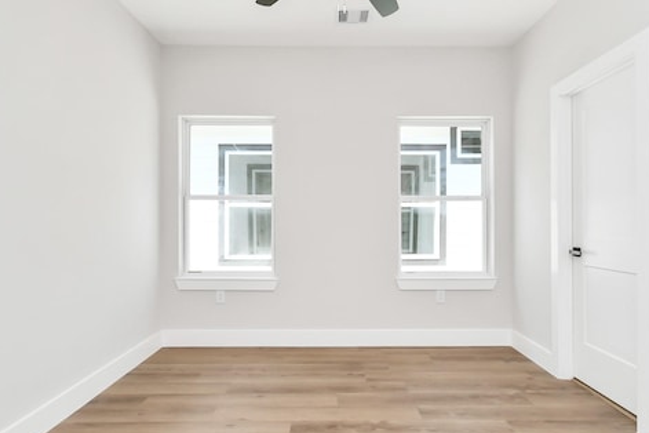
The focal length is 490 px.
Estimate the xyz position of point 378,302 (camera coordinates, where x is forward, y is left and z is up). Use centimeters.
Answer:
(435, -48, -76)

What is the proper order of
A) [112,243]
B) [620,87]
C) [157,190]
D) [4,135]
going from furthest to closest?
[157,190], [112,243], [620,87], [4,135]

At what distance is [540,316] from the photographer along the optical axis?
3747mm

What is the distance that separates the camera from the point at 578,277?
3.37 m

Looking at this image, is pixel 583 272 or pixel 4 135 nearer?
pixel 4 135

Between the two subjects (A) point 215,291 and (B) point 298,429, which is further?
(A) point 215,291

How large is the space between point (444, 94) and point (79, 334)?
339cm

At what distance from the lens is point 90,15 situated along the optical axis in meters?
3.07

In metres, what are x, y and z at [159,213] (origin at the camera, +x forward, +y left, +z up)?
(4.33, 1.44, 0.03)

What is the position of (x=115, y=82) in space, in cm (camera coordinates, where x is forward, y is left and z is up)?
(343, 145, 93)

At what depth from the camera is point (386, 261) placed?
14.3ft

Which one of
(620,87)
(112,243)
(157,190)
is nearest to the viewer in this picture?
(620,87)

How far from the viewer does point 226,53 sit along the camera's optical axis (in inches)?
171

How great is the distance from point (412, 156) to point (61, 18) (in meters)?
2.91

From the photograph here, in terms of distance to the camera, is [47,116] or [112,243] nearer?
[47,116]

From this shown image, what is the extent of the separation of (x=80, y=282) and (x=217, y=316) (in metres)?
1.56

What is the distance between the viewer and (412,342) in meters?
4.33

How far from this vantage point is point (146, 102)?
13.2ft

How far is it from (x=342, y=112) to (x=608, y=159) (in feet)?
7.13

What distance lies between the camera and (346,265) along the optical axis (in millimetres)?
4354

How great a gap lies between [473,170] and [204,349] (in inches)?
113

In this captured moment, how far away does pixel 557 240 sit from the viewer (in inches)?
136

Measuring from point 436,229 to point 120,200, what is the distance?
266 centimetres
